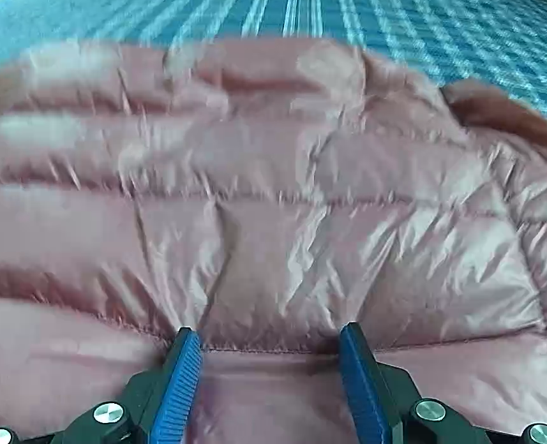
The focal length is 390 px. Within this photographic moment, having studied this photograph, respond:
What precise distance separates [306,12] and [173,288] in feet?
1.19

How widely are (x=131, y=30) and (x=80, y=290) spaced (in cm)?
35.3

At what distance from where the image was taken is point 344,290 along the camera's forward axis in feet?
0.41

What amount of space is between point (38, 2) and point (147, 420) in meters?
0.74

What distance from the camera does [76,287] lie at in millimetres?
123

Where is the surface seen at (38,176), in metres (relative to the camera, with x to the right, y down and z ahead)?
(-0.108, -0.022, 0.157)

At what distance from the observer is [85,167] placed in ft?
0.52

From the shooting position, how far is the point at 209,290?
0.13 metres

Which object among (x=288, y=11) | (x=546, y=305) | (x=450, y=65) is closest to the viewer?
(x=546, y=305)

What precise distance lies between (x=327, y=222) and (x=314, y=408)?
6.6 centimetres

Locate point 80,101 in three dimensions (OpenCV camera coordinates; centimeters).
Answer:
(-10.3, -6.5, 18.4)

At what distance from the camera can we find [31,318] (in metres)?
0.12

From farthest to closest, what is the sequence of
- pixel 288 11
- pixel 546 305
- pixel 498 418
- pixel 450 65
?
pixel 288 11 → pixel 450 65 → pixel 546 305 → pixel 498 418

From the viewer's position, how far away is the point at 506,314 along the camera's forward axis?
0.403ft

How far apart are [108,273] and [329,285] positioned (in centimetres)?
7.5

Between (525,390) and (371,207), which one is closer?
(525,390)

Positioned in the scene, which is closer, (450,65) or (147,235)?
(147,235)

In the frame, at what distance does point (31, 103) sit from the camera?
18.2 centimetres

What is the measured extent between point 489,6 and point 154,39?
0.47 metres

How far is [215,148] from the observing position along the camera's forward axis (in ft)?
0.54

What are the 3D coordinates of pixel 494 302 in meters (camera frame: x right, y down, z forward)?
(0.081, 0.028, 0.125)

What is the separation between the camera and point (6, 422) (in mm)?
87

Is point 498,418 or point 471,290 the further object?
point 471,290
